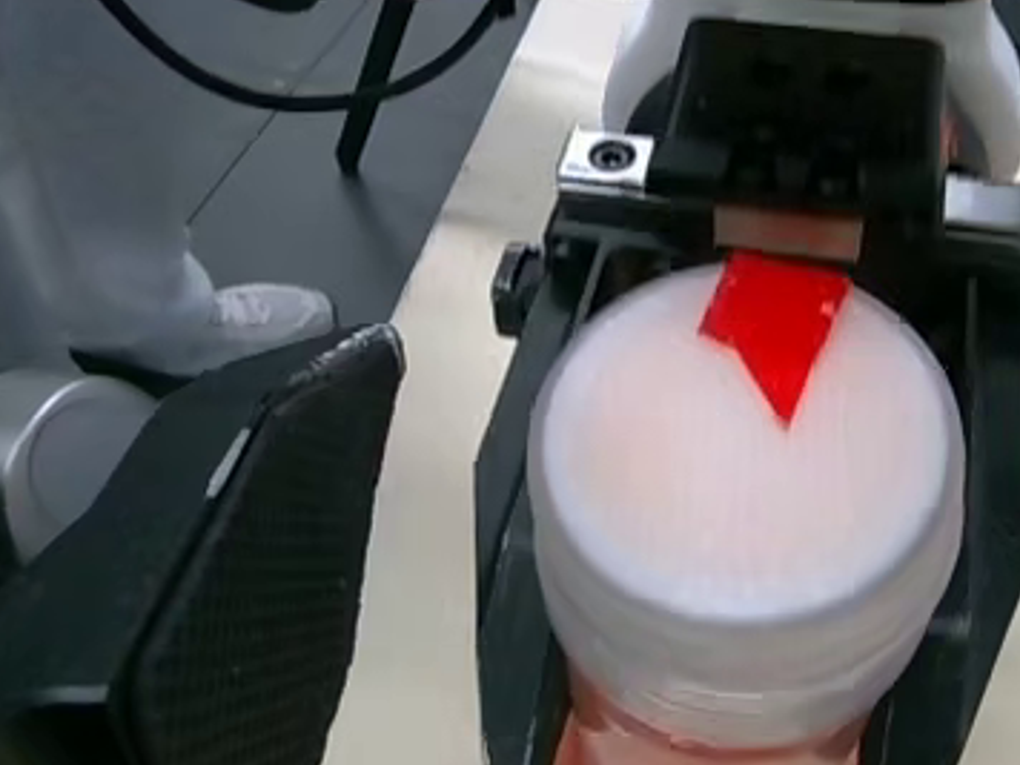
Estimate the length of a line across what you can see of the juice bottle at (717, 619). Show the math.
Actual size ≈ 3.4 cm
Edge pixels: (552, 612), (924, 630)
Size in the image = √((924 − 552)² + (630 − 612)²) = 372 px
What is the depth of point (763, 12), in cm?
14.0
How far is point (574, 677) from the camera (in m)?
0.11
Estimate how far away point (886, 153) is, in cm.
13.3
